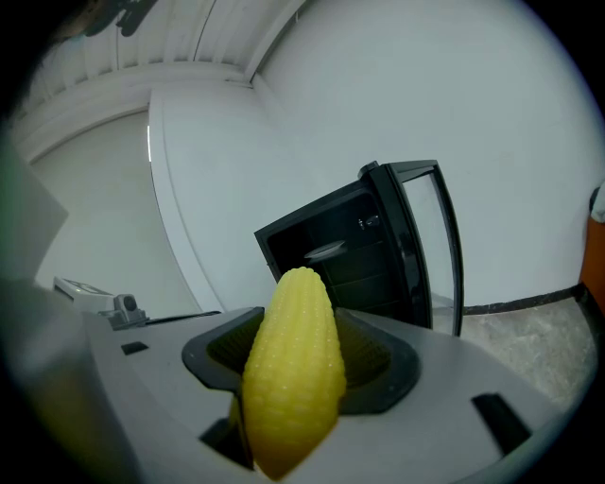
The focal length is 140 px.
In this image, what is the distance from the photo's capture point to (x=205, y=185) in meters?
0.71

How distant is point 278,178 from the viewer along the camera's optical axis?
1018 mm

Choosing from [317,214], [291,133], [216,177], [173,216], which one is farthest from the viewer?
[291,133]

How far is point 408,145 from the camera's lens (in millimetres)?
600

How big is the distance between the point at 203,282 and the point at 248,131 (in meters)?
1.13

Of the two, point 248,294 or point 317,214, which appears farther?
point 248,294

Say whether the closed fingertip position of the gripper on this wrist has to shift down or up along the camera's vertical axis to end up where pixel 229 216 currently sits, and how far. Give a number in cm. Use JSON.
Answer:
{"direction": "up", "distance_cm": 18.6}

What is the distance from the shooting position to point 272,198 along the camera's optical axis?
0.95 meters

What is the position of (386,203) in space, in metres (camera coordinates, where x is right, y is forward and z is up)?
(0.166, 0.257, 0.072)

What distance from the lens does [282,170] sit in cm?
105.3

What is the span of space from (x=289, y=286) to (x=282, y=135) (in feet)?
4.54

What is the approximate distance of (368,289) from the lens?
63.3cm

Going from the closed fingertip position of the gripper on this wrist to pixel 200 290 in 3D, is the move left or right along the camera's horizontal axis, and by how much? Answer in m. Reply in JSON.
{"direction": "left", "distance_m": 0.503}

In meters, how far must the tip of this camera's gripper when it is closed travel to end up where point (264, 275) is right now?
0.76

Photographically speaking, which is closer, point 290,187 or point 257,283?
point 257,283

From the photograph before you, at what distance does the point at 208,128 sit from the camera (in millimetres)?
760

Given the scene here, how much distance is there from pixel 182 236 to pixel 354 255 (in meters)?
0.85

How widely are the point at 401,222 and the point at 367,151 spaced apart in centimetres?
76.2

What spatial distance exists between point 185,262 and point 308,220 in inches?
25.72

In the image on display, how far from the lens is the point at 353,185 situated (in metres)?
0.31

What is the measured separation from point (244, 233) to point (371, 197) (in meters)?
0.71

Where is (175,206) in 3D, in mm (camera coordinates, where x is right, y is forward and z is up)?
(-674, 597, 177)

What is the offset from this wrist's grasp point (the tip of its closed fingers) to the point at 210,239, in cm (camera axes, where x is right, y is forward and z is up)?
(-48.5, 57.6, 5.5)

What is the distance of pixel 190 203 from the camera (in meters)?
0.65

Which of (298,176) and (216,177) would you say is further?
(298,176)

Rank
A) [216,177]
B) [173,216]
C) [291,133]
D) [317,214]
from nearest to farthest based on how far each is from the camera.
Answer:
[317,214], [173,216], [216,177], [291,133]

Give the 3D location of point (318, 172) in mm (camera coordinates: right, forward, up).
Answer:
(117, 1029, 517)
